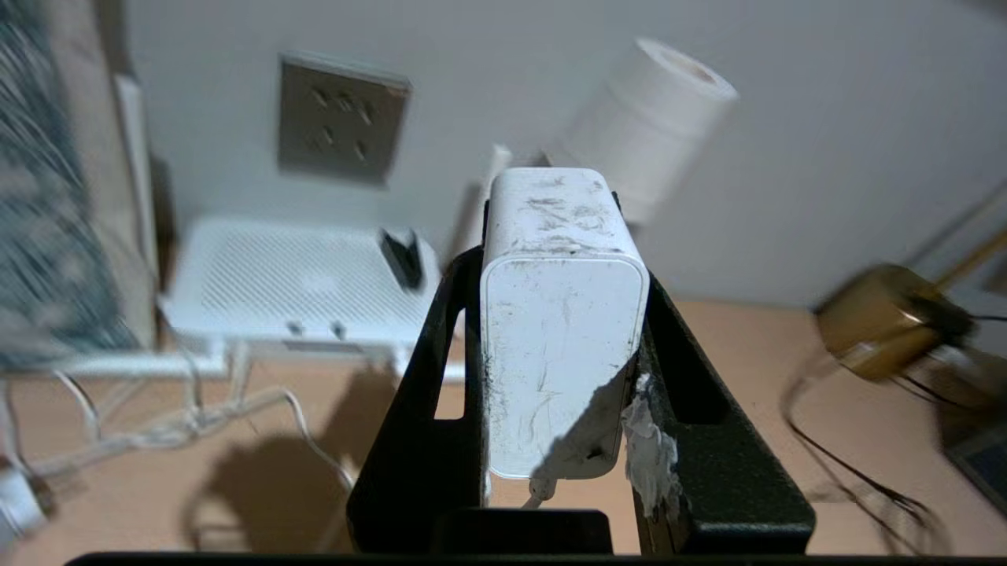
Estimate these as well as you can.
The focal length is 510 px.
The arm must reach the socket, starting from the scuffed white block @ (562, 314); which direction across the image is that, left or right? left
If the camera focused exactly on the scuffed white block @ (562, 314), would the socket be blurred because it lies behind the focus or in front of the focus? behind the focus
If the socket is handed over to where the scuffed white block @ (562, 314) sits, which way does it travel in the image, right or left? right
If this photo were flipped upside down, would the socket appear above the scuffed white block @ (562, 314)? no
To touch the scuffed white block @ (562, 314), would the camera have to travel farther than the socket is from it? no
Pushing a blind up over this picture from the bottom, which disappears first: the socket or the scuffed white block @ (562, 314)? the scuffed white block
